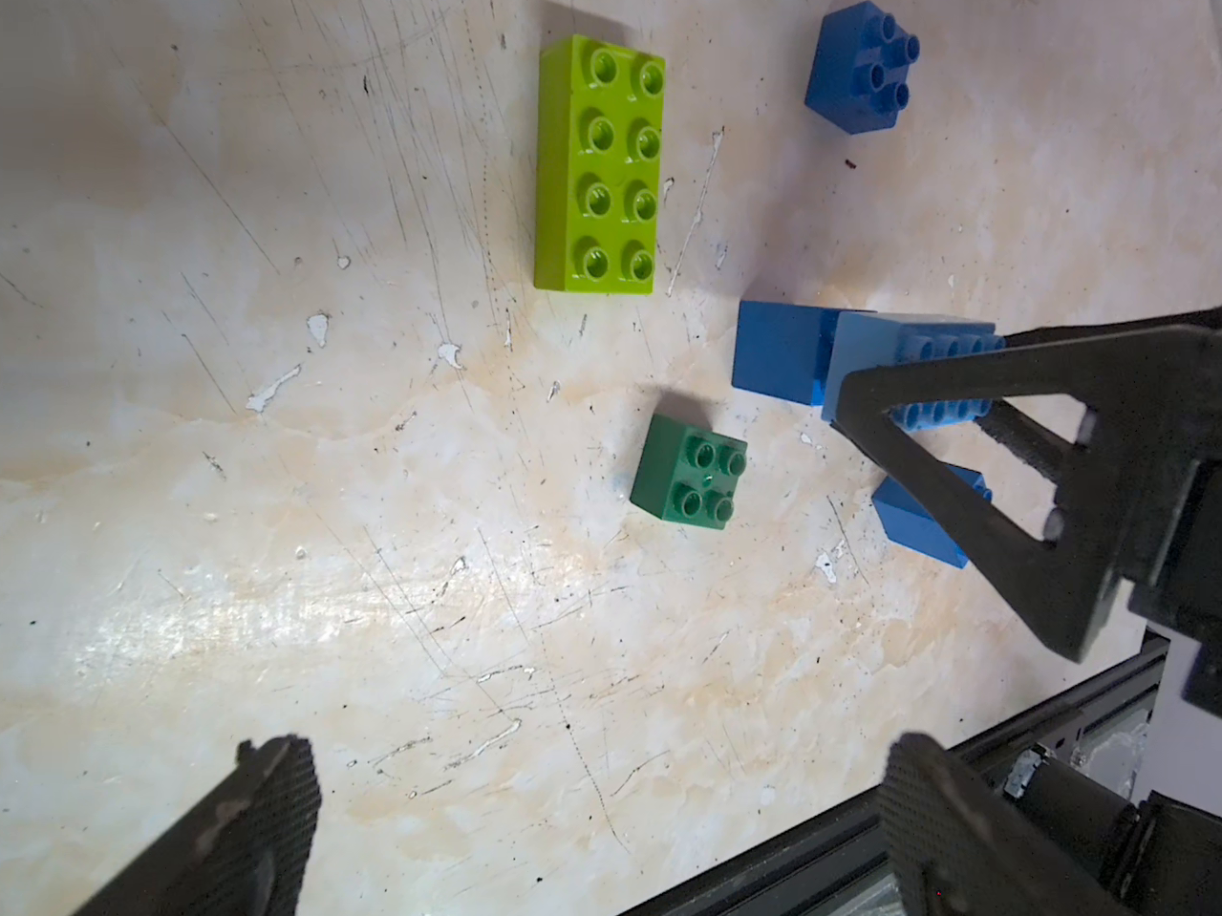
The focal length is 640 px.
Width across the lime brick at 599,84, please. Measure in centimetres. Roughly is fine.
4 centimetres.
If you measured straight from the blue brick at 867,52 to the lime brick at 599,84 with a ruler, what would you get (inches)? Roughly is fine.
5 inches.
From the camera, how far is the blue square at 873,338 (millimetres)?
188 millimetres.
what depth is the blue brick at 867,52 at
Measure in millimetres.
230 millimetres.
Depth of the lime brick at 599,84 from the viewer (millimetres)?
171 millimetres.
